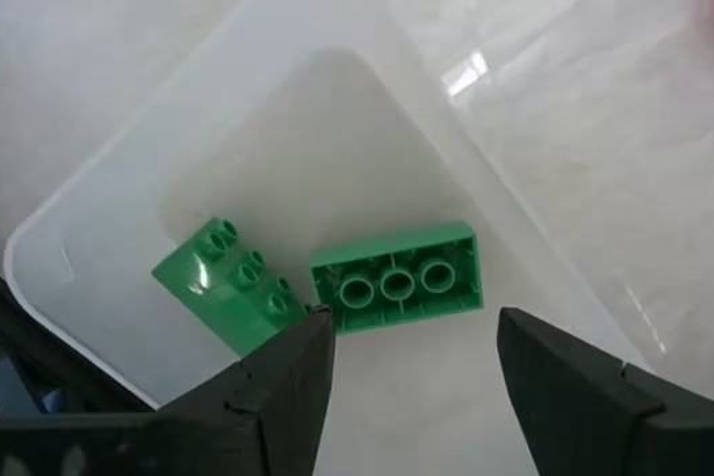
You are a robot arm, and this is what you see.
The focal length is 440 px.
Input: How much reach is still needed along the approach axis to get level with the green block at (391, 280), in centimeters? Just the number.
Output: 6.5
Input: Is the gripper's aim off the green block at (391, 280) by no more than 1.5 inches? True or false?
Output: true
